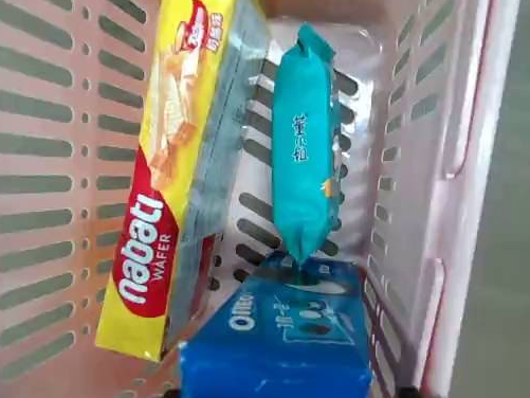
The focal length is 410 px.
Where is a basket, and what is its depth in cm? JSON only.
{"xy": [420, 61], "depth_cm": 18.3}
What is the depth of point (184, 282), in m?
0.229
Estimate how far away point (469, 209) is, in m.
0.133
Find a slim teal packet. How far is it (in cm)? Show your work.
Pixel: (306, 118)
Endpoints: (306, 24), (306, 258)
Size in pixels = 258 - 24 = 234 px
Real size: about 13.0 cm
Distance = focal length * real size / size in pixels = 410 * 13.0 / 234 = 22.8 cm
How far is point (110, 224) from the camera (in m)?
0.246
